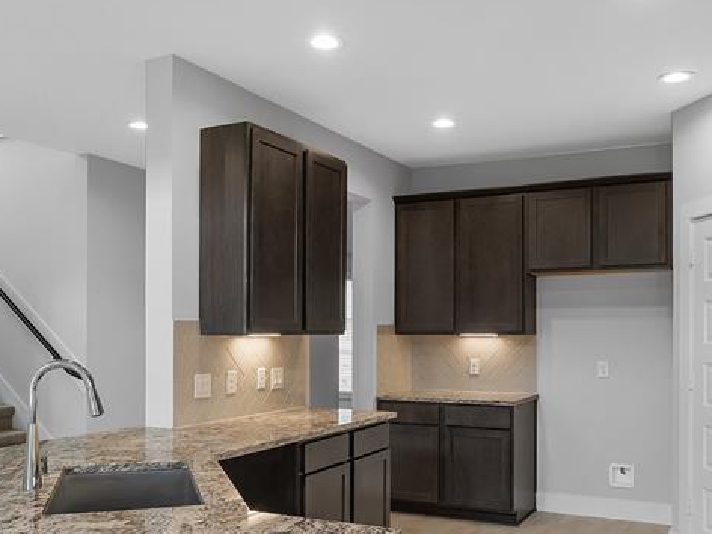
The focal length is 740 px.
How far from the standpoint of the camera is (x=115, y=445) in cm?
302

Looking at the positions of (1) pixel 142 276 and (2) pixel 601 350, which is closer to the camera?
(2) pixel 601 350

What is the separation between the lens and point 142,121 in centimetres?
508

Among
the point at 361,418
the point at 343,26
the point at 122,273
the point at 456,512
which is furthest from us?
the point at 122,273

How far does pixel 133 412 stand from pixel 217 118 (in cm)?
336

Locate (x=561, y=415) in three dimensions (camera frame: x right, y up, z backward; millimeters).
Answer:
(1588, -1150, -5537)

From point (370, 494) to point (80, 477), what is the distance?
211cm

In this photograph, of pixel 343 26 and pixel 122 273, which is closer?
pixel 343 26

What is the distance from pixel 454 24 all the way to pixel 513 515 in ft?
10.9

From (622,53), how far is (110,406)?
15.6 ft

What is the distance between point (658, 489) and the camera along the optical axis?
5.12 meters

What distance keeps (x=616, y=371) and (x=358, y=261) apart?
2.10 meters

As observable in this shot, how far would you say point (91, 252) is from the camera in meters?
6.20

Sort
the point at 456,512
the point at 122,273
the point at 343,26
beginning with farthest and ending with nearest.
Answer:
the point at 122,273, the point at 456,512, the point at 343,26

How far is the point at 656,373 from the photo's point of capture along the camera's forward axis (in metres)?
5.21

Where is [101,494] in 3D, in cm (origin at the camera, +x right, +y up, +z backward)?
(-86, -78, -249)

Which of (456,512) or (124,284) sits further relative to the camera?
(124,284)

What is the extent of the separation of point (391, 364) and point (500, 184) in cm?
165

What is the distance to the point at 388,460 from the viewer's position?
4.43 m

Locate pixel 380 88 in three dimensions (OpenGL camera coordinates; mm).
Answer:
(148, 970, -4246)

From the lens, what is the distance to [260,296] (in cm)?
373

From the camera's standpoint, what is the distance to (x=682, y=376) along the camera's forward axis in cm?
430

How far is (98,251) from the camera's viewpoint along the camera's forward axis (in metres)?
6.27
